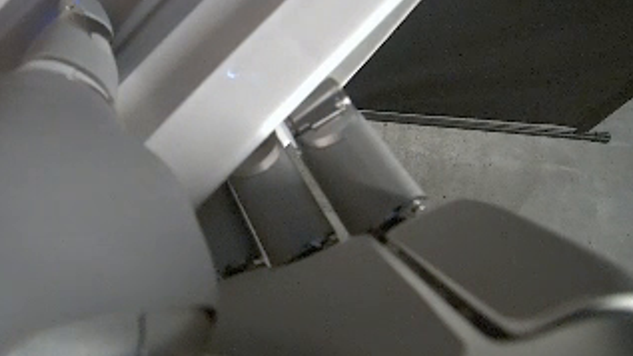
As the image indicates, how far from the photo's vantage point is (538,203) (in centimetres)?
120.1

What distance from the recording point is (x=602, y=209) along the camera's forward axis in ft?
3.956

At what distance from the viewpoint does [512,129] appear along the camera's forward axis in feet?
3.846

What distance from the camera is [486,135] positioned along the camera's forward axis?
1.254 metres

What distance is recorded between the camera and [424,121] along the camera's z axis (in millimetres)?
1175

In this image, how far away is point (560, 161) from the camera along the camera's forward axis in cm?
124.2

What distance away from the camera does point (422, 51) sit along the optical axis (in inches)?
36.57

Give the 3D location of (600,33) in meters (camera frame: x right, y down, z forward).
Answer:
(0.421, -0.214, 0.865)

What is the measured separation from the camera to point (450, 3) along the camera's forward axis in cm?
80.7

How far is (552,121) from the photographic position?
113.4 centimetres

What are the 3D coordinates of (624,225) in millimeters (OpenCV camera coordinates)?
(613, 86, 1196)

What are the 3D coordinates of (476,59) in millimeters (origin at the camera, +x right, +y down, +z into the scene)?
(273, -204, 940)

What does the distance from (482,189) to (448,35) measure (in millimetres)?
433
